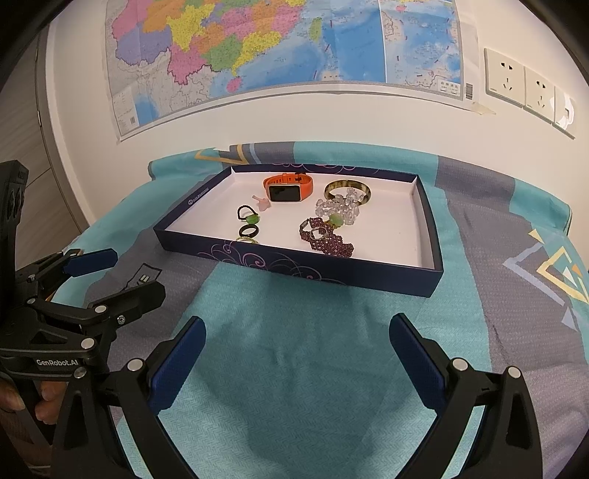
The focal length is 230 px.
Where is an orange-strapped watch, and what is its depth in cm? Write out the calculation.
Position in the image: (287, 186)
Endpoints: (264, 187), (312, 187)
Size in pixels = 312 − 264 = 48 px
Physical size ≈ 6.3 cm
Distance from the camera = focal length × physical size / size in pixels = 230 × 6.3 / 48 = 30.2 cm
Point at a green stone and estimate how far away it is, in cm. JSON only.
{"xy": [336, 220], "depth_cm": 23.4}
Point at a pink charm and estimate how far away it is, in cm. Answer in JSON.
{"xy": [262, 202], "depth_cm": 27.8}
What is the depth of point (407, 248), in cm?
20.5
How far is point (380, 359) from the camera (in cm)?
13.1
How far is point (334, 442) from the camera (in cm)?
9.5
